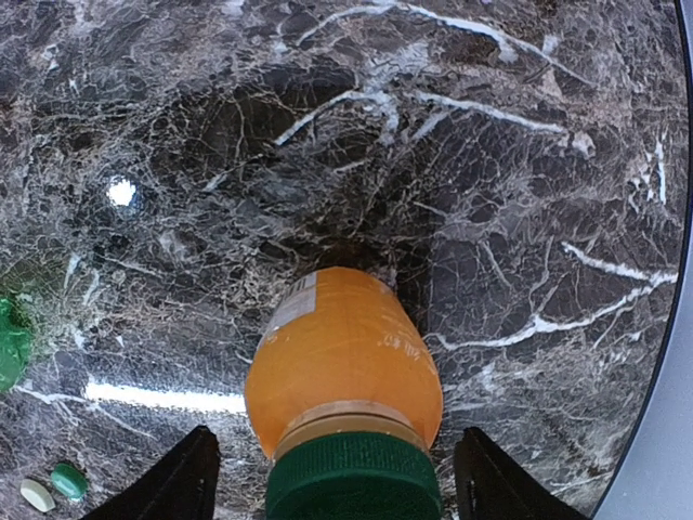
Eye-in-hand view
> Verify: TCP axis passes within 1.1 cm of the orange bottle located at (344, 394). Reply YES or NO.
NO
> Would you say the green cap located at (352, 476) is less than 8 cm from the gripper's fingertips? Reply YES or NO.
YES
